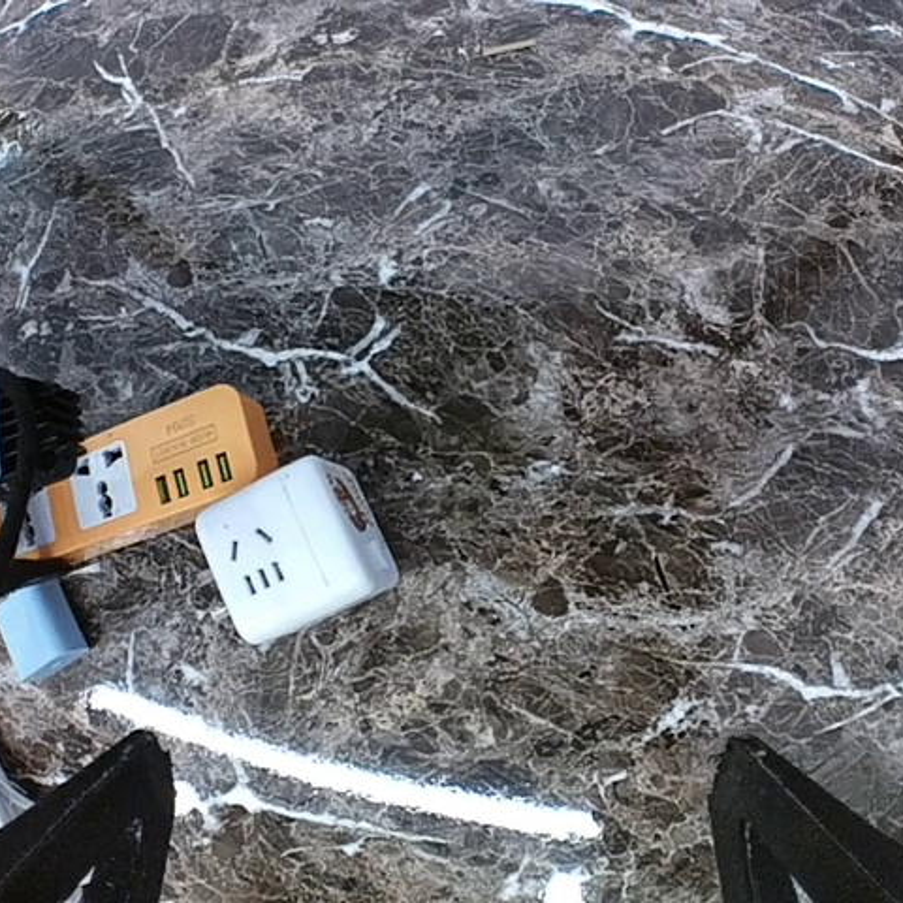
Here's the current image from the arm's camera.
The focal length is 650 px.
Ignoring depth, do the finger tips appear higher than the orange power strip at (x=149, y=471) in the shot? No.
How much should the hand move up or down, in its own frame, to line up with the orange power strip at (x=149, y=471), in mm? 36 down
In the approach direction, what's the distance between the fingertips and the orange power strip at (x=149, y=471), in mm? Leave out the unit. 176
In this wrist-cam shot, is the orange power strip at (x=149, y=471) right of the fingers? No.
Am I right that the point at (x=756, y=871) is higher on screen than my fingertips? No.
